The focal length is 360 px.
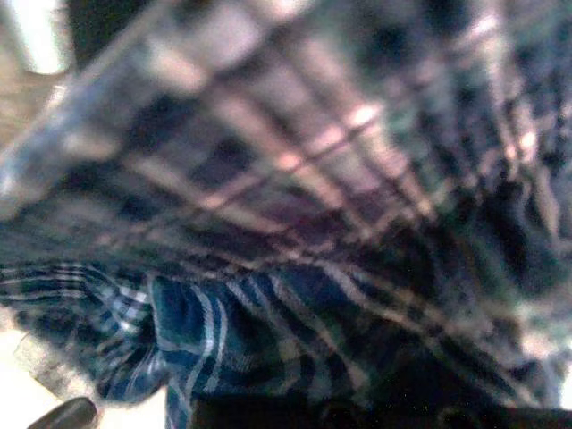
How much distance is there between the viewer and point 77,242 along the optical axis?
0.103 m

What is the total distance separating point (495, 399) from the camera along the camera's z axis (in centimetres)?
8.7

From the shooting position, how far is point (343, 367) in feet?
0.291

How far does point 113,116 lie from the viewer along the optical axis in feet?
0.372

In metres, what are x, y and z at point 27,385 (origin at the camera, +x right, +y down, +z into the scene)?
(-0.452, 0.304, 0.626)

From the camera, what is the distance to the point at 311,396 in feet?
0.283

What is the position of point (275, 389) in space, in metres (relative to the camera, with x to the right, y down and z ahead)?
(-0.003, 0.044, 0.089)

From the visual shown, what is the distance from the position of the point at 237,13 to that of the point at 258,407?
9.9cm

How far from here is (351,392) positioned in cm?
8.6

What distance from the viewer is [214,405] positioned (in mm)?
56

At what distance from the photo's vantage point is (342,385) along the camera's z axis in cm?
8.6

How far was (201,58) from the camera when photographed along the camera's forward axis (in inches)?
4.25

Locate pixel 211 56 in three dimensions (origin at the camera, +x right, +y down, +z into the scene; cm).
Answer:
(-2.3, -4.5, 10.8)
